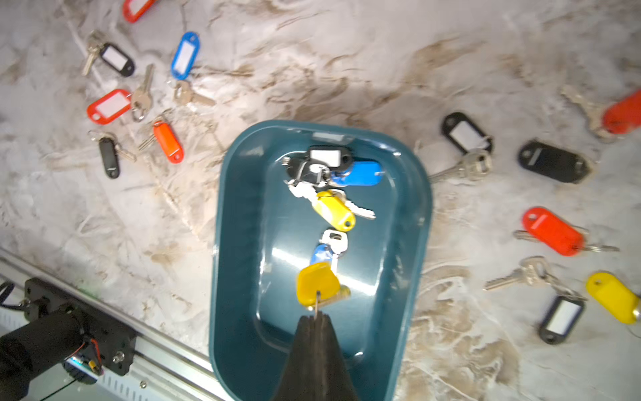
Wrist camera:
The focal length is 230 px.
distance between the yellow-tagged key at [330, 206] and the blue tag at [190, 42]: 22 cm
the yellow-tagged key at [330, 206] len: 5 cm
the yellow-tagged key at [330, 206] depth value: 22 cm
